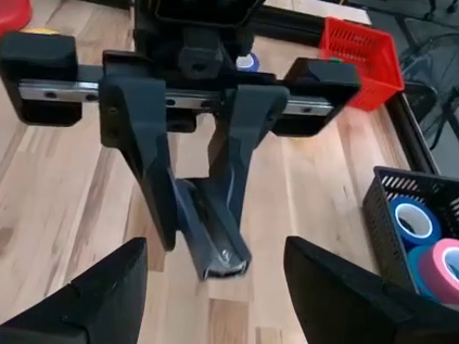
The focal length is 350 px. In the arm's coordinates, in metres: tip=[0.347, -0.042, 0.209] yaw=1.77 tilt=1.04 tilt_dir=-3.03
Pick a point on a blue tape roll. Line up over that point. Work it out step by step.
Blue tape roll: pixel (418, 229)
Where the gripper would land: (203, 286)
Error right in the image ~ 0.286 m
Error up in the image ~ 0.160 m
Image right, in the arm's axes = (cos(yaw), sin(yaw)) = (cos(1.77), sin(1.77)) = (-0.198, 0.980)
Image up, in the arm's axes = (-sin(yaw), cos(yaw)) = (-0.980, -0.198)
Move = error right * image right + error up * image up = 0.286 * (-0.198, 0.980) + 0.160 * (-0.980, -0.198) = (-0.213, 0.249) m
New position = tip + move = (0.347, -0.042) + (-0.213, 0.249) = (0.134, 0.207) m
Length of the move = sqrt((-0.213)**2 + 0.249**2) = 0.328 m
Lined up before moving (within 0.02 m)? 0.328 >= 0.02, so no
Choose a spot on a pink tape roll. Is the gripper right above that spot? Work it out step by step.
Pink tape roll: pixel (457, 271)
Where the gripper would land: (203, 286)
Error right in the image ~ 0.285 m
Error up in the image ~ 0.098 m
Image right, in the arm's axes = (cos(yaw), sin(yaw)) = (cos(1.77), sin(1.77)) = (-0.198, 0.980)
Image up, in the arm's axes = (-sin(yaw), cos(yaw)) = (-0.980, -0.198)
Move = error right * image right + error up * image up = 0.285 * (-0.198, 0.980) + 0.098 * (-0.980, -0.198) = (-0.152, 0.260) m
New position = tip + move = (0.347, -0.042) + (-0.152, 0.260) = (0.195, 0.218) m
Length of the move = sqrt((-0.152)**2 + 0.260**2) = 0.301 m
Lined up (within 0.02 m)? 0.301 >= 0.02, so no
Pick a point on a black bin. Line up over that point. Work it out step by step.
Black bin: pixel (440, 191)
Where the gripper would land: (203, 286)
Error right in the image ~ 0.315 m
Error up in the image ~ 0.201 m
Image right, in the arm's axes = (cos(yaw), sin(yaw)) = (cos(1.77), sin(1.77)) = (-0.198, 0.980)
Image up, in the arm's axes = (-sin(yaw), cos(yaw)) = (-0.980, -0.198)
Move = error right * image right + error up * image up = 0.315 * (-0.198, 0.980) + 0.201 * (-0.980, -0.198) = (-0.259, 0.269) m
New position = tip + move = (0.347, -0.042) + (-0.259, 0.269) = (0.088, 0.227) m
Length of the move = sqrt((-0.259)**2 + 0.269**2) = 0.373 m
Lined up before moving (within 0.02 m)? 0.373 >= 0.02, so no
